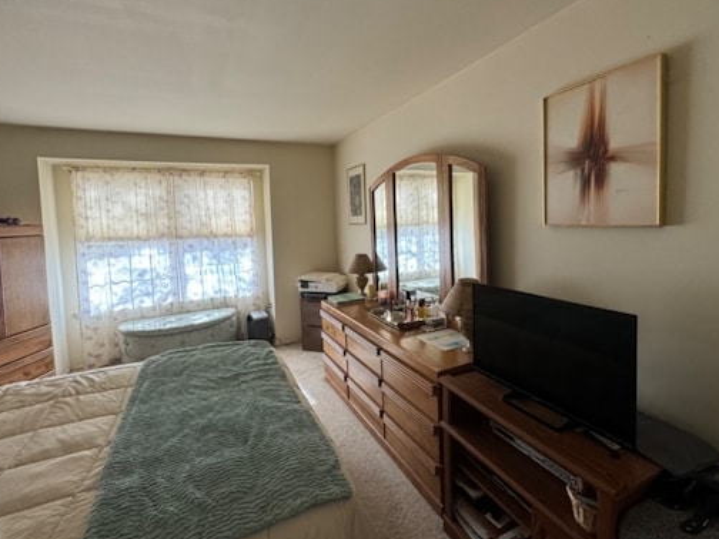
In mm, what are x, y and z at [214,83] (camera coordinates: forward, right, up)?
(2446, -953, 1255)

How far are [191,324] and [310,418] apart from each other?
2851 millimetres

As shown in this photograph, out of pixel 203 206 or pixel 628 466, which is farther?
pixel 203 206

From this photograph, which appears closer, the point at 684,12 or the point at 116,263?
the point at 684,12

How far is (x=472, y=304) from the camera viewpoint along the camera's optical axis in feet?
5.86

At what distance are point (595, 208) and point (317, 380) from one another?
111 inches

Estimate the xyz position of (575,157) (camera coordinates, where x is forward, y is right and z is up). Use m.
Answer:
(1.53, 0.97, 0.51)

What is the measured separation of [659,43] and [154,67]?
2.55 meters

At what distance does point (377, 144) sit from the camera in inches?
133

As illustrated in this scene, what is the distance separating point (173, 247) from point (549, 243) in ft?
13.2

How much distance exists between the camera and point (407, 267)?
2896 millimetres

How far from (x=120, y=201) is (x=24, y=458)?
3280mm

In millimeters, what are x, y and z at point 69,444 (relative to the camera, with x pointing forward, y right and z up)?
(1601, -1121, -670)

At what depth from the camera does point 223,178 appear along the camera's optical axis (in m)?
4.46

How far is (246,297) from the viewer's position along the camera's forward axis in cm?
472

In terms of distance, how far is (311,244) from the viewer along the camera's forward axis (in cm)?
464

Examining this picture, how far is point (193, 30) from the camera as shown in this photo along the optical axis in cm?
176

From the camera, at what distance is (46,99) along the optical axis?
2.74 m

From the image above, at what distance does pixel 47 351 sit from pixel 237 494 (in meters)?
3.24

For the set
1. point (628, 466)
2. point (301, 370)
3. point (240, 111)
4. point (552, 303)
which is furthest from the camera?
point (301, 370)

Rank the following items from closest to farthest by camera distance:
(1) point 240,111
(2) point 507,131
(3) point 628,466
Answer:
(3) point 628,466
(2) point 507,131
(1) point 240,111

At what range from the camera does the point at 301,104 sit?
2.91 metres

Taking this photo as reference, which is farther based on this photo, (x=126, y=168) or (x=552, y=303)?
(x=126, y=168)
